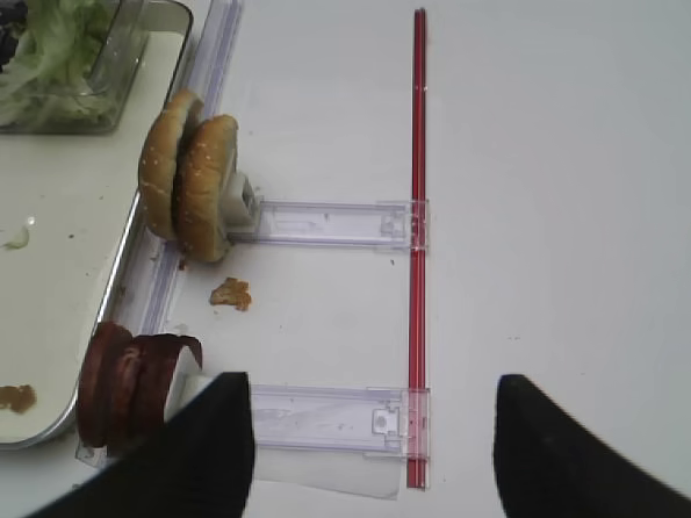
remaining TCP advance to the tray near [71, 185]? About 0.297m along the axis.
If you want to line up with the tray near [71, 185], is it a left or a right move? Left!
